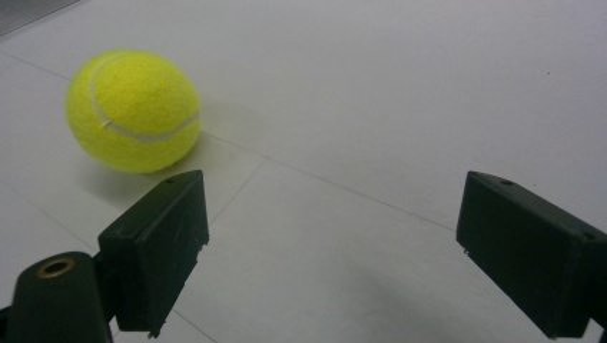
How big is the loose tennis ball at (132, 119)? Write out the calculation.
True span ≈ 6.3 cm
Opposite edges: (132, 50), (132, 172)
Span in the image = 172 - 50 = 122 px
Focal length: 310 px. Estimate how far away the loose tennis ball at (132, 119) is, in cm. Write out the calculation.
Depth = focal length * true span / span in the image = 310 * 6.3 / 122 = 16.0 cm
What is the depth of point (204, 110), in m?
0.226
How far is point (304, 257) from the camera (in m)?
0.146
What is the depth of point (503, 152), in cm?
17.4
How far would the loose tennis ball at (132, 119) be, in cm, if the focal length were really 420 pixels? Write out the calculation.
Depth = focal length * true span / span in the image = 420 * 6.3 / 122 = 21.7 cm
